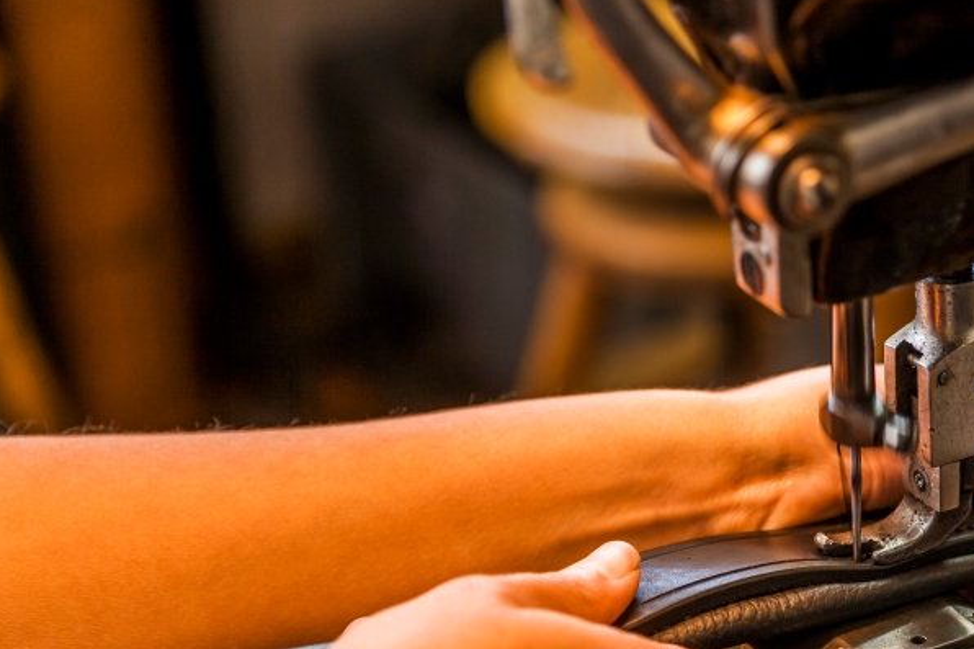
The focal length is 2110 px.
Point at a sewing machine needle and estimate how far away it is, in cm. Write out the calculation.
Position in the image: (857, 501)
Edges: (855, 447), (857, 559)
Span in the image = √((857 − 855)² + (559 − 447)²) = 112 px
Actual span ≈ 2.8 cm
Distance = focal length × actual span ÷ span in the image = 2110 × 2.8 ÷ 112 = 52.8 cm
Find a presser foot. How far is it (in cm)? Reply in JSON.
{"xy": [912, 517], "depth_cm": 53.5}
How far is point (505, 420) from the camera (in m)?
0.637
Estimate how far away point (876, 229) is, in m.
0.457
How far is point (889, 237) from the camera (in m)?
0.459
